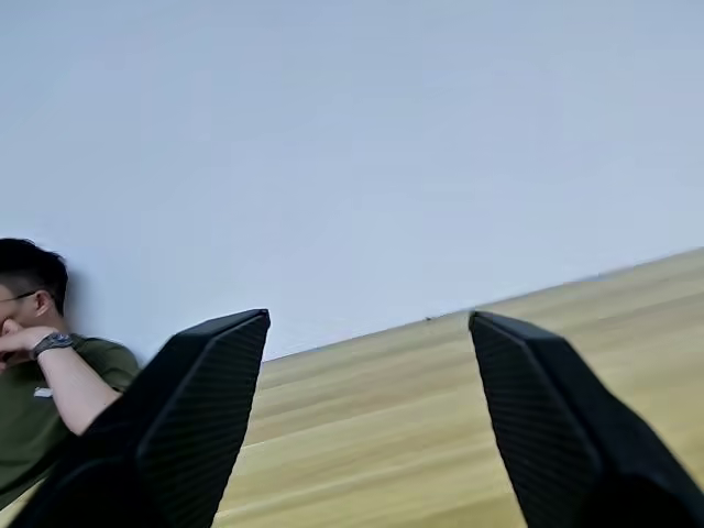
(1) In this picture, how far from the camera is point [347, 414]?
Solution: roughly 49.2 cm
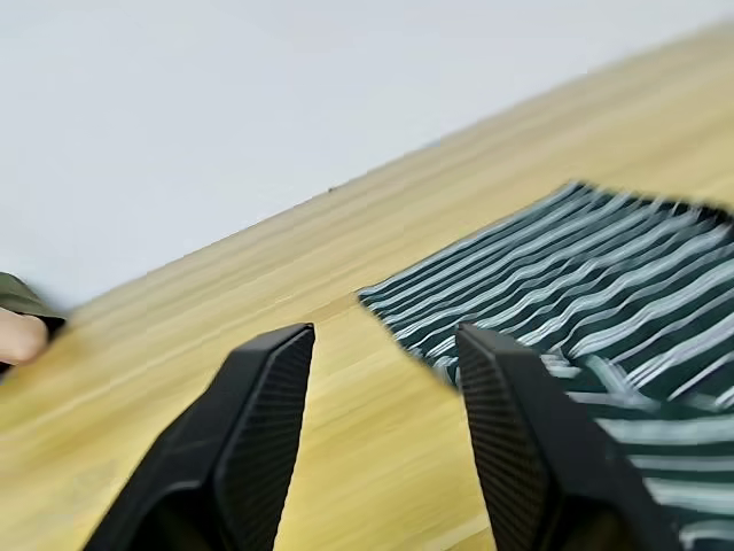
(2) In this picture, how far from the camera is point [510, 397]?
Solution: roughly 6.4 cm
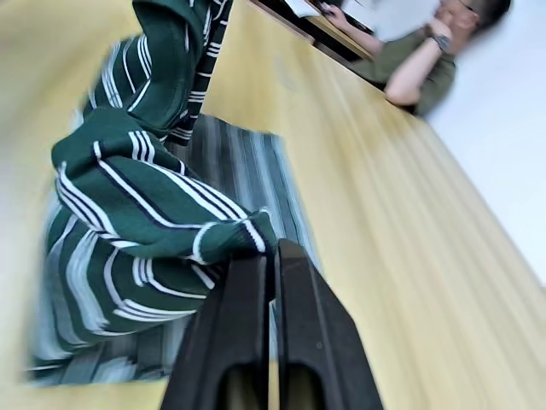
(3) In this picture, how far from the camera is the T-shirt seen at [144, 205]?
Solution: roughly 10.2 cm
